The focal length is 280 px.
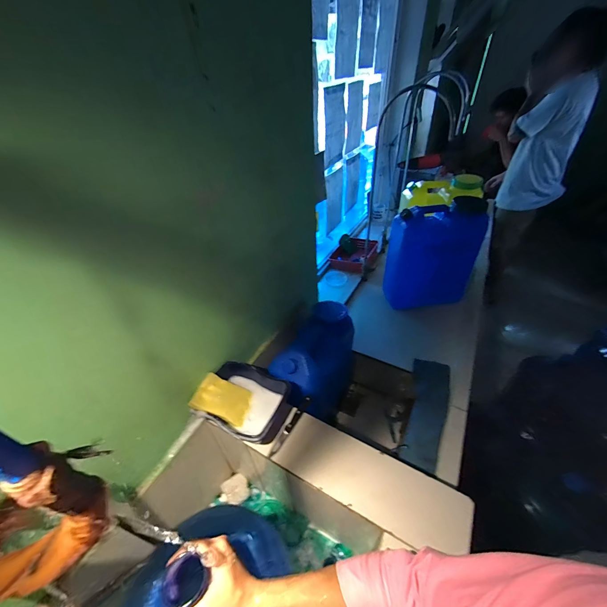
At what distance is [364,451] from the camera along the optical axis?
0.641 m

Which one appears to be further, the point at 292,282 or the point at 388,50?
the point at 388,50

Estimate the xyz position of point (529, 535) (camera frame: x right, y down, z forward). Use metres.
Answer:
(0.985, 1.012, 1.232)

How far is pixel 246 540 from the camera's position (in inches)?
17.67

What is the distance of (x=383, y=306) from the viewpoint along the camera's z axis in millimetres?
1370

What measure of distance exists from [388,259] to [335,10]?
909 mm

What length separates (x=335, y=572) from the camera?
0.361 m

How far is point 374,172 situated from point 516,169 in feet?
2.806

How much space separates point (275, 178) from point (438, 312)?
0.842 metres

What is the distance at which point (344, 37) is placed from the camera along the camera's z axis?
1.092 metres

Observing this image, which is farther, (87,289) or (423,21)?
(423,21)

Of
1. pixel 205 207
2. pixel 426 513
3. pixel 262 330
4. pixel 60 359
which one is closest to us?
pixel 60 359

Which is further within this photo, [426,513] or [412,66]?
[412,66]

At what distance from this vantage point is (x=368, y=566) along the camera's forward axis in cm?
35.6

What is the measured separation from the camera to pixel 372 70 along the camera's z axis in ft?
4.557

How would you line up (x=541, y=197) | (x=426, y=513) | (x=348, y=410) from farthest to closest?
1. (x=541, y=197)
2. (x=348, y=410)
3. (x=426, y=513)

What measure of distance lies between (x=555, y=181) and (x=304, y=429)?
81.52 inches

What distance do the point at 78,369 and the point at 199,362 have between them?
0.920 ft

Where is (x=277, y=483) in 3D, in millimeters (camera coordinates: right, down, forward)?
(-83, 577, 906)

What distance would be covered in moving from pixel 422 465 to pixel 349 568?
48.7cm

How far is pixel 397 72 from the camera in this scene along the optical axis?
5.378 feet

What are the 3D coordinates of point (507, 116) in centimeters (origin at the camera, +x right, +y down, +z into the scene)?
(145.5, -133.8, 202.0)

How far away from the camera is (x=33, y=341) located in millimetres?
406
